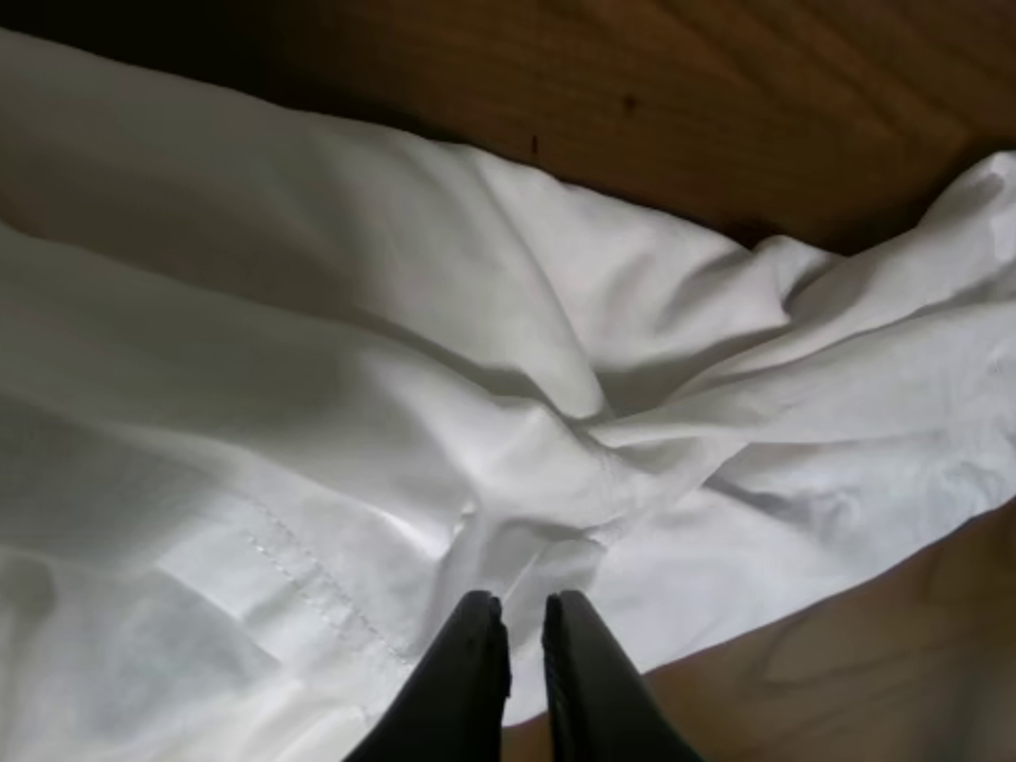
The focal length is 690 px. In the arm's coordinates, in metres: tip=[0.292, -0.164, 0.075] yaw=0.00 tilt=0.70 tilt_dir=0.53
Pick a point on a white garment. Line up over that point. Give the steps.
White garment: at (509, 392)
Going straight down, the gripper lands at: (311, 482)
Error right in the picture: about 0.051 m
Error up in the picture: about 0.019 m
Picture right, in the arm's axes = (cos(yaw), sin(yaw)) = (cos(0.00), sin(0.00)) = (1.000, 0.000)
Picture up, in the arm's axes = (-sin(yaw), cos(yaw)) = (0.000, 1.000)
Move = error right * picture right + error up * picture up = 0.051 * (1.000, 0.000) + 0.019 * (0.000, 1.000) = (0.051, 0.019) m
Target = tip + move = (0.292, -0.164) + (0.051, 0.019) = (0.343, -0.145) m
Length of the move = sqrt(0.051^2 + 0.019^2) = 0.054 m
Lined up before the move (within 0.02 m)? 0.054 >= 0.02, so no
